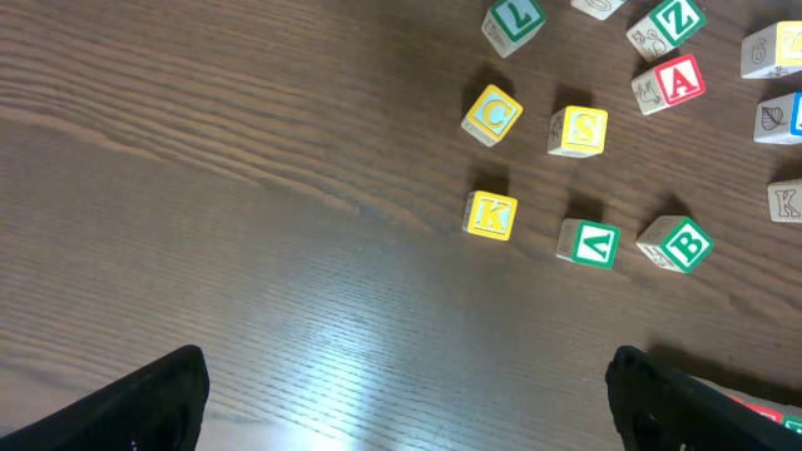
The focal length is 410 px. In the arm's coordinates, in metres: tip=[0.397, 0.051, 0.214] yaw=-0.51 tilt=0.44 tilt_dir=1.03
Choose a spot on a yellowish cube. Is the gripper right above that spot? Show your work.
Yellowish cube: pixel (491, 207)
Spot straight below the gripper: (398, 264)
Offset right in the image ≈ 0.065 m
Offset up in the image ≈ 0.044 m
Image right, in the arm's axes = (cos(yaw), sin(yaw)) = (cos(-0.51), sin(-0.51)) = (0.873, -0.488)
Image up, in the arm's axes = (-sin(yaw), cos(yaw)) = (0.488, 0.873)
Move = offset right · image right + offset up · image up = 0.065 · (0.873, -0.488) + 0.044 · (0.488, 0.873) = (0.078, 0.007) m
Target = tip + move = (0.397, 0.051) + (0.078, 0.007) = (0.475, 0.058) m
Length of the move = √(0.078² + 0.007²) = 0.078 m
Lined up (within 0.02 m)? 0.078 ≥ 0.02, so no
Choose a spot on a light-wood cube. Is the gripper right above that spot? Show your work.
Light-wood cube: pixel (772, 45)
Spot straight below the gripper: (398, 264)
Offset right in the image ≈ 0.261 m
Offset up in the image ≈ 0.160 m
Image right, in the arm's axes = (cos(yaw), sin(yaw)) = (cos(-0.51), sin(-0.51)) = (0.873, -0.488)
Image up, in the arm's axes = (-sin(yaw), cos(yaw)) = (0.488, 0.873)
Move = offset right · image right + offset up · image up = 0.261 · (0.873, -0.488) + 0.160 · (0.488, 0.873) = (0.306, 0.012) m
Target = tip + move = (0.397, 0.051) + (0.306, 0.012) = (0.703, 0.063) m
Length of the move = √(0.306² + 0.012²) = 0.306 m
Lined up (within 0.02 m)? 0.306 ≥ 0.02, so no
